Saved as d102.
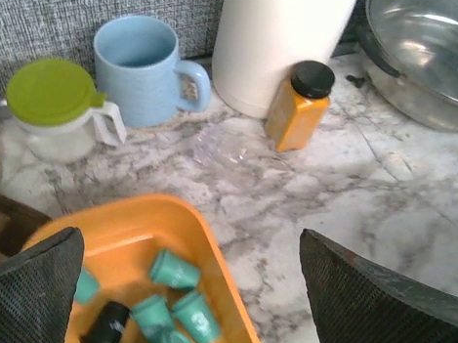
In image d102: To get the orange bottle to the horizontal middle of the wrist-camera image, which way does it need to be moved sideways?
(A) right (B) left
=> (B)
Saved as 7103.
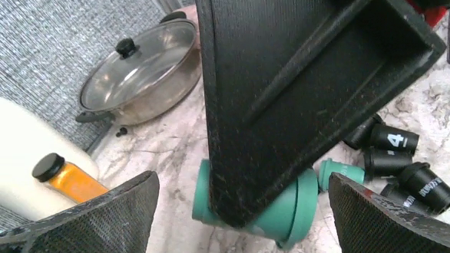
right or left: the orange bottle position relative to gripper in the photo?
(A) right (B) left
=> (B)
